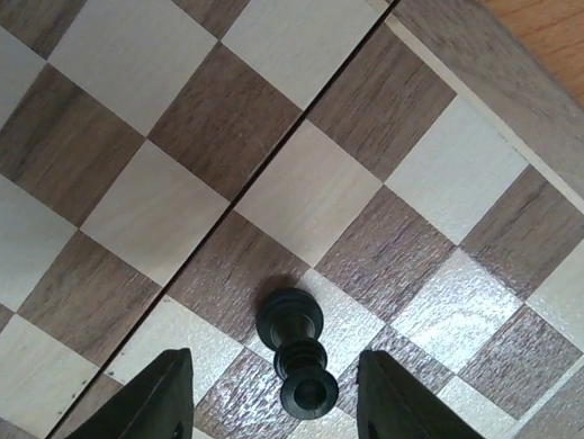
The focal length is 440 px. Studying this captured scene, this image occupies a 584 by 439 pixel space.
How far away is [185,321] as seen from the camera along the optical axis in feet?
0.406

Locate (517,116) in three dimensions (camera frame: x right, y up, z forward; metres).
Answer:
(0.062, 0.028, 0.122)

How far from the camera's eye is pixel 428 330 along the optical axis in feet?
0.441

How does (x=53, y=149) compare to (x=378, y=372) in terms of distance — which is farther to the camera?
(x=53, y=149)

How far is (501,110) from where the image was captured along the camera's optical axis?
0.121 m

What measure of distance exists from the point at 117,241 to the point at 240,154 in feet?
0.133

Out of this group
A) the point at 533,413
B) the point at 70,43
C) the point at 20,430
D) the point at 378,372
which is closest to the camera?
the point at 378,372

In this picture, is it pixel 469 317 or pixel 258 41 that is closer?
pixel 258 41

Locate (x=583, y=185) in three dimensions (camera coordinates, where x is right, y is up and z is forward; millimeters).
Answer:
(84, 10, 130)

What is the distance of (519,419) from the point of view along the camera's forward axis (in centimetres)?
14.7

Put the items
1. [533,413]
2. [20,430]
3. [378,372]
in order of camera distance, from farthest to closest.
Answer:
1. [533,413]
2. [20,430]
3. [378,372]

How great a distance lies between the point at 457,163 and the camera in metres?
0.123

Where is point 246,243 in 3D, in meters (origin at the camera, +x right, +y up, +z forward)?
(-0.012, -0.007, 0.121)

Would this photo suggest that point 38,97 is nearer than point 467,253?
Yes

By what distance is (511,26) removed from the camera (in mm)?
142

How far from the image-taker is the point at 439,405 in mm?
68

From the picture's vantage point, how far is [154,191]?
0.115m

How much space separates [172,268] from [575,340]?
0.417 ft

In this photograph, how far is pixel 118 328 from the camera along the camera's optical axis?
4.79 inches

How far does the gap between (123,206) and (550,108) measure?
0.119 meters

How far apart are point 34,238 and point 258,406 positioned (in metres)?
0.080

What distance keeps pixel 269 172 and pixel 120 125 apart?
0.040 metres

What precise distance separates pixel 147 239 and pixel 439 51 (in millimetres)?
91
